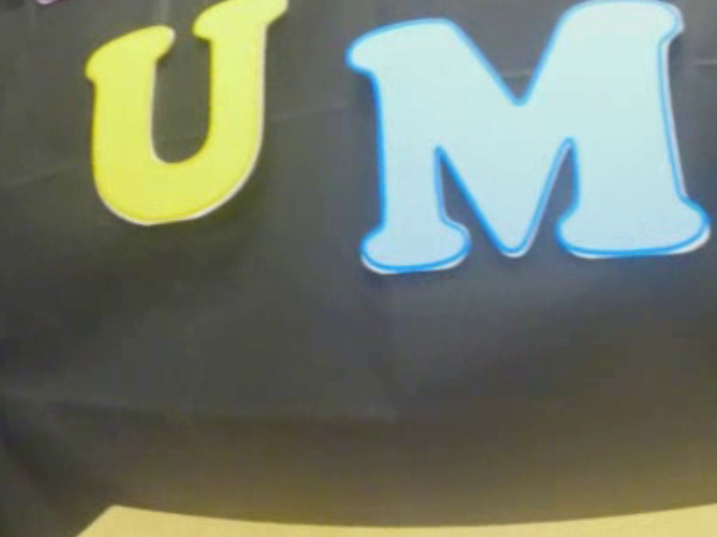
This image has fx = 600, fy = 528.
1. Could you estimate how far the spot at 712,62 is from the camera?
A) 95.0 inches B) 31.9 inches C) 55.1 inches D) 18.5 inches
D
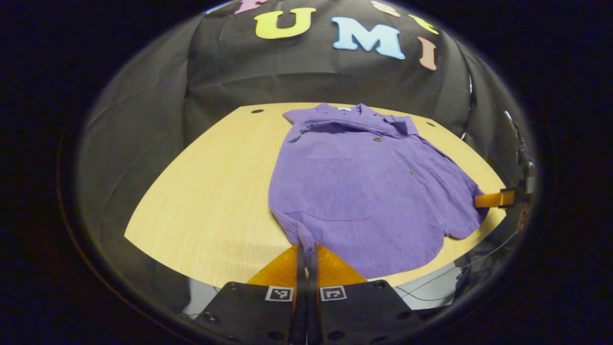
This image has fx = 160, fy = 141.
2. Could you estimate how far the spot at 191,186 is from the camera?
A) 9.6 inches B) 14.9 inches C) 6.2 inches
A
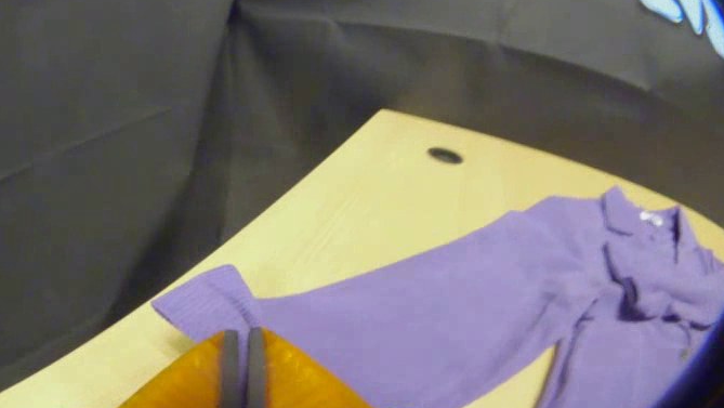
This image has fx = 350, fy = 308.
3. Could you estimate how far the pale wooden table at 349,209 is from the camera?
A) 8.1 inches B) 15.5 inches C) 4.2 inches
B
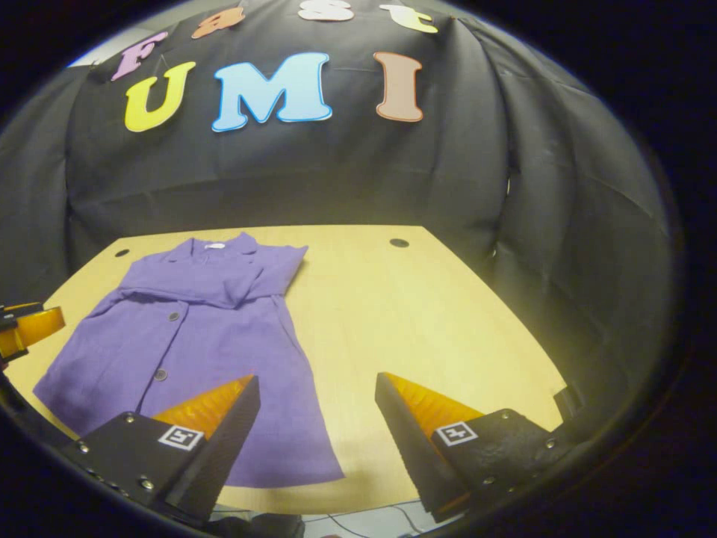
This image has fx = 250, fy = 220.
4. Could you estimate how far the wooden table at 435,314 is from the camera?
A) 8.5 inches B) 14.9 inches C) 4.9 inches
B
